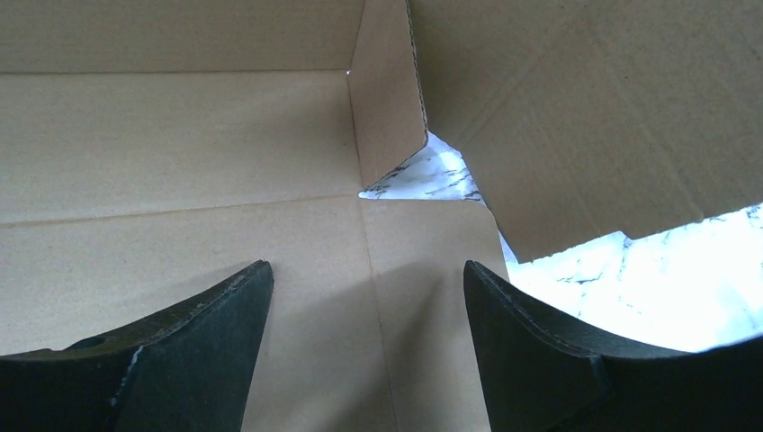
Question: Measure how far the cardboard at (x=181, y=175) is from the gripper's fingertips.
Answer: ~8.3 centimeters

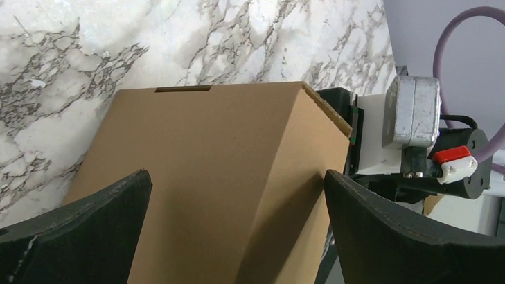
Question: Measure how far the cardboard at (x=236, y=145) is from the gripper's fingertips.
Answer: ~2.2 centimeters

